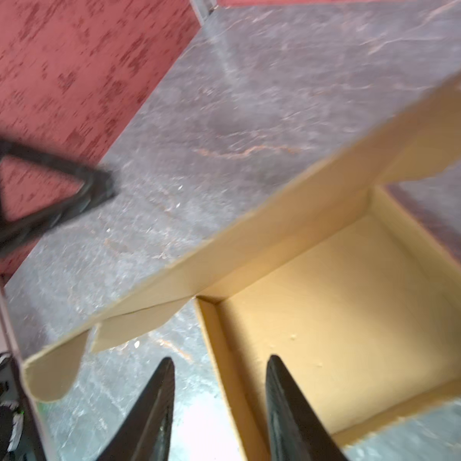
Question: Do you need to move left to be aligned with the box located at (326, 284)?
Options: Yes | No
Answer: No

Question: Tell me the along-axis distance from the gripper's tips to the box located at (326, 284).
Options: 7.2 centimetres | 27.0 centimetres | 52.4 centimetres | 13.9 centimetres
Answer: 13.9 centimetres

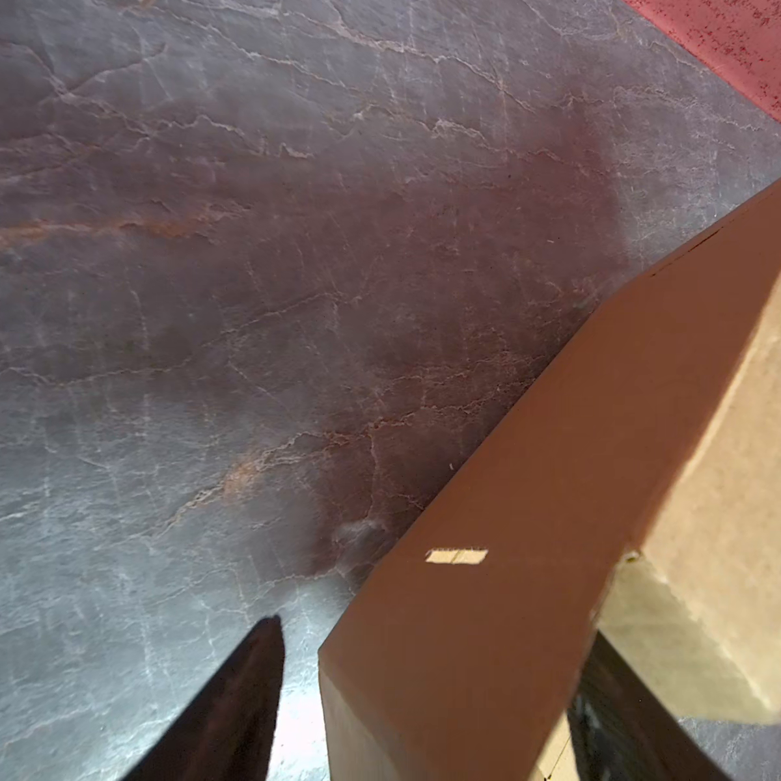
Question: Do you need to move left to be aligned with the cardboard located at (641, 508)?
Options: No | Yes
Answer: No

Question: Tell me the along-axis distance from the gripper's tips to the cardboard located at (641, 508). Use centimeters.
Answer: 0.6 centimetres

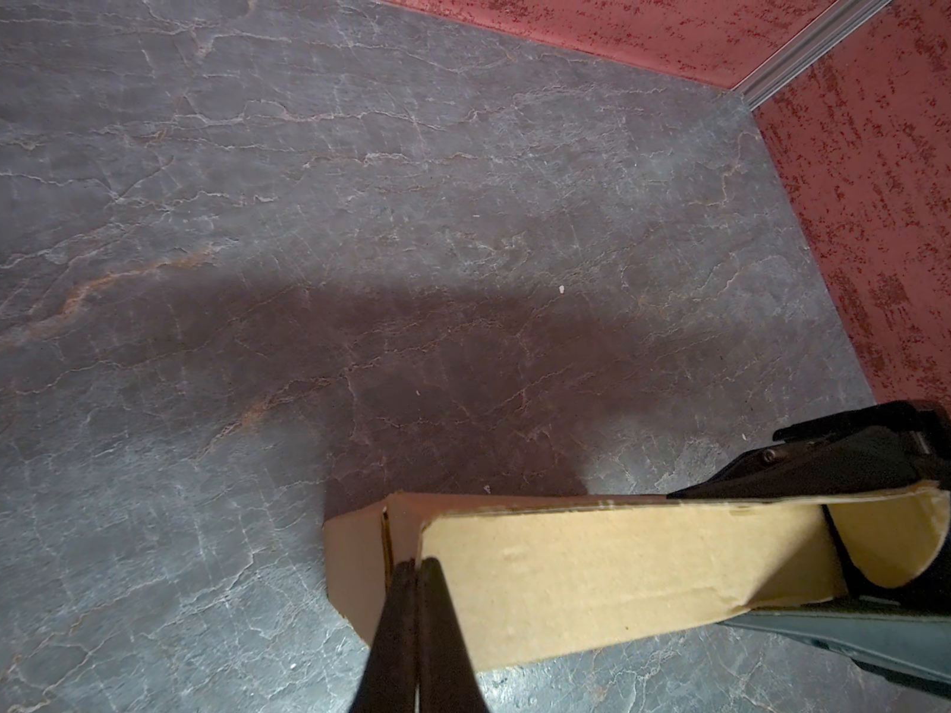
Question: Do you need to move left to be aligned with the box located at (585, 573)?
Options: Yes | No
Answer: No

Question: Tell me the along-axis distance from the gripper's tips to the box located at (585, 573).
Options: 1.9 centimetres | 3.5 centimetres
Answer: 1.9 centimetres

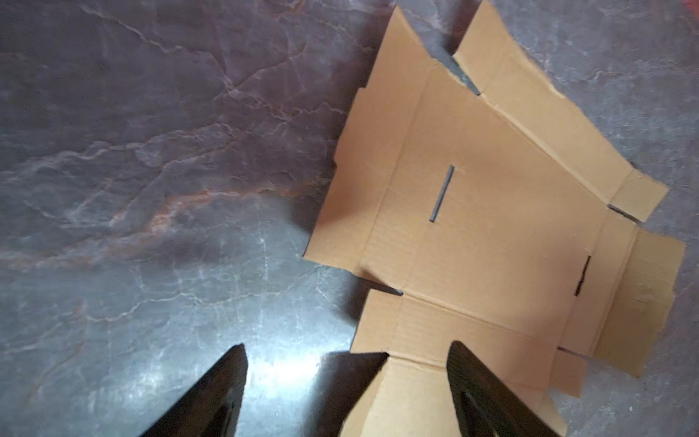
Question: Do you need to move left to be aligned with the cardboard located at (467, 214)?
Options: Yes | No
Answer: No

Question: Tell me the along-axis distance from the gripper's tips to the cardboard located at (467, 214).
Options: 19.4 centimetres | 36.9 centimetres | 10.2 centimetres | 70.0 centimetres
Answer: 10.2 centimetres

